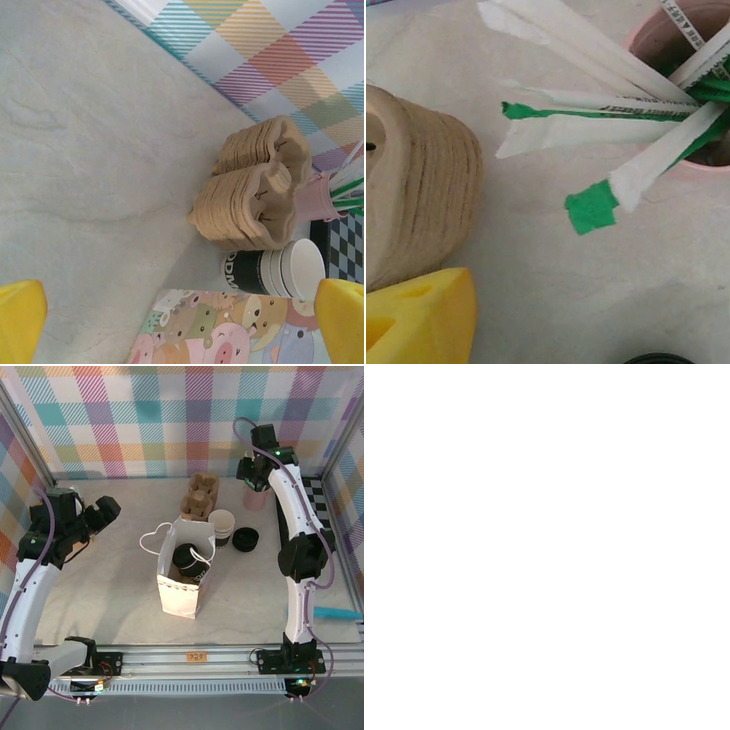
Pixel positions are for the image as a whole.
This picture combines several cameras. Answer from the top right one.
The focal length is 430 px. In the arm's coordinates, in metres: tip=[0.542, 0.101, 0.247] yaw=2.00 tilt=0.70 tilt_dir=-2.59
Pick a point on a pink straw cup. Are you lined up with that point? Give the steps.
Pink straw cup: pixel (722, 73)
Spot straight below the gripper: (633, 247)
Offset right in the image ≈ 0.057 m
Offset up in the image ≈ 0.101 m
Image right, in the arm's axes = (cos(yaw), sin(yaw)) = (cos(2.00), sin(2.00)) = (-0.416, 0.909)
Image up, in the arm's axes = (-sin(yaw), cos(yaw)) = (-0.909, -0.416)
Move = offset right · image right + offset up · image up = 0.057 · (-0.416, 0.909) + 0.101 · (-0.909, -0.416) = (-0.116, 0.010) m
Goal = tip + move = (0.542, 0.101) + (-0.116, 0.010) = (0.426, 0.111) m
Length of the move = √((-0.116)² + 0.010²) = 0.116 m
Lined up (within 0.02 m)? 0.116 ≥ 0.02, so no
